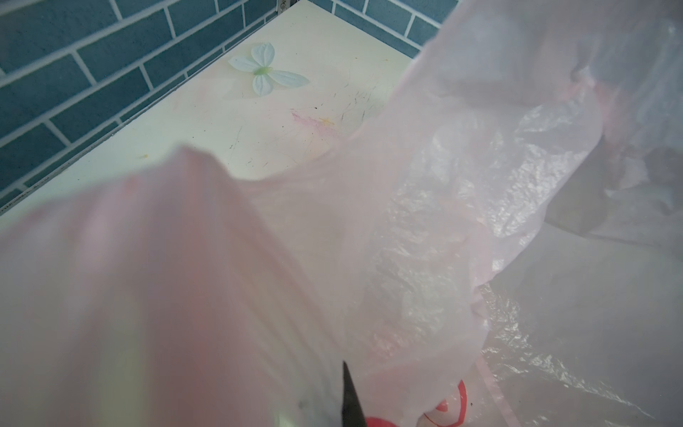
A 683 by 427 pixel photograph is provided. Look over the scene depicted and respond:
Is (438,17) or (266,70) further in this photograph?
(438,17)

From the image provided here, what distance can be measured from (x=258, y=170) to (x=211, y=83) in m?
0.150

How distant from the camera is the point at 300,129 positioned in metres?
0.327

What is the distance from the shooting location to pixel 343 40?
434 millimetres

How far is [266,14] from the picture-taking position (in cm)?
48.3

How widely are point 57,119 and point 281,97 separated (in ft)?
0.833

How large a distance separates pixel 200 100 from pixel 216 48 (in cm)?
17.0

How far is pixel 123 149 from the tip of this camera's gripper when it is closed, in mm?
318

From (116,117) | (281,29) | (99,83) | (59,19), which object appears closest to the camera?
(59,19)

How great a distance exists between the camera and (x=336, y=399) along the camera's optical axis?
0.071m

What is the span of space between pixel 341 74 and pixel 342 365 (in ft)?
1.386

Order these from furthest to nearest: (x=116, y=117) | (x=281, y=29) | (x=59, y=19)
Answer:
(x=281, y=29)
(x=116, y=117)
(x=59, y=19)

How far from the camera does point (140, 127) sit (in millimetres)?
280

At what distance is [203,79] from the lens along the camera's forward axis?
32.9 centimetres

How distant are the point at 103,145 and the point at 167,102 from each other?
0.086 metres

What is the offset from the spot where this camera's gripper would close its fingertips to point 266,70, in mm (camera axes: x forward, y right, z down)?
(267, -100, -278)

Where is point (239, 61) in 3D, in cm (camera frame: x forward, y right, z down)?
(35.8, -14.0, -23.7)

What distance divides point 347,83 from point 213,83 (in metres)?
0.201

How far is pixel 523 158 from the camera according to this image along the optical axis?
3.90 inches

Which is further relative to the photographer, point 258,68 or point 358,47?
point 358,47

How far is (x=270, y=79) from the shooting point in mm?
355

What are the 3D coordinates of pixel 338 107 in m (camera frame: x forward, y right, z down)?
(0.361, 0.008, -0.174)

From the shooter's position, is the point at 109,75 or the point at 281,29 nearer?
the point at 109,75

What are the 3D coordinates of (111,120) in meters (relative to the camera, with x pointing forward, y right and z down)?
(0.318, -0.294, -0.138)

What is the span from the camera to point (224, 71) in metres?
0.343

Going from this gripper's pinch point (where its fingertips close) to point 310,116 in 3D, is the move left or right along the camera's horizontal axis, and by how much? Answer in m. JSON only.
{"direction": "left", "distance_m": 0.032}
